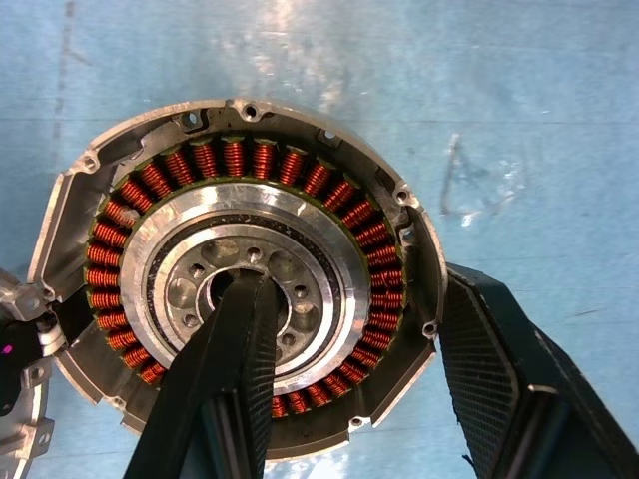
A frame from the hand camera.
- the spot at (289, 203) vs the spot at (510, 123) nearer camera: The spot at (289, 203).
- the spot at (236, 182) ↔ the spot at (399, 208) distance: 39 mm.
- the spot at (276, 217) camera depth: 91 mm.
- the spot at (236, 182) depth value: 89 mm.
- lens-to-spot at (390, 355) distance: 103 mm.
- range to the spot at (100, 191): 94 mm.
